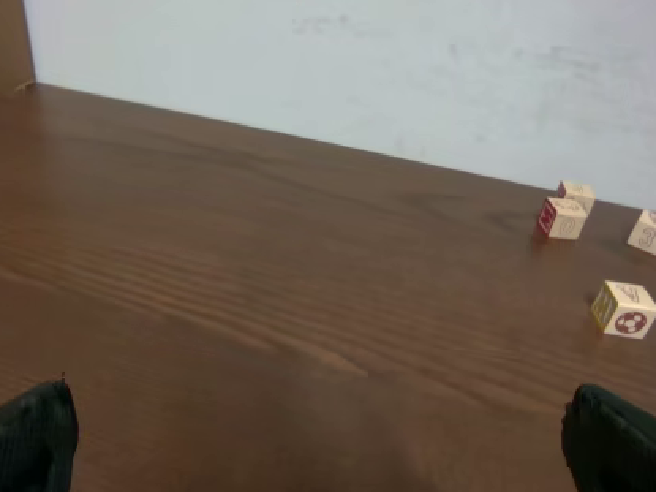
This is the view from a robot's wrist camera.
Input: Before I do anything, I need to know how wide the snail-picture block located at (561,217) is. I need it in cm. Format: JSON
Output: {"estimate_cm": 3.9}
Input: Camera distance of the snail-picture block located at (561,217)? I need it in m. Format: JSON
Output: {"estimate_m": 0.486}
